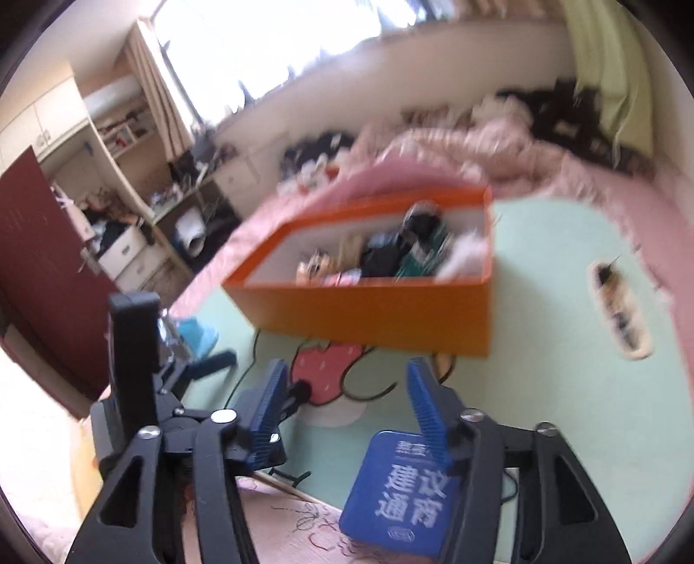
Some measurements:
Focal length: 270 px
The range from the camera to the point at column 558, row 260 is 18 centimetres.
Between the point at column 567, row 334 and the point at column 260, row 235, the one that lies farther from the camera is the point at column 260, row 235.
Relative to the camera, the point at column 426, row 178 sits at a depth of 35 centimetres.
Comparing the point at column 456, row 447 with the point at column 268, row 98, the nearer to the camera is the point at column 456, row 447.
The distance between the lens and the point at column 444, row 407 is 8 centimetres.
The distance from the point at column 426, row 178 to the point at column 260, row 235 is 82 centimetres.
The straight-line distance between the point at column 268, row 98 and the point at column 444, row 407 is 184 centimetres.
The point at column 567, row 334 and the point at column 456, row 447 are 14 centimetres apart.
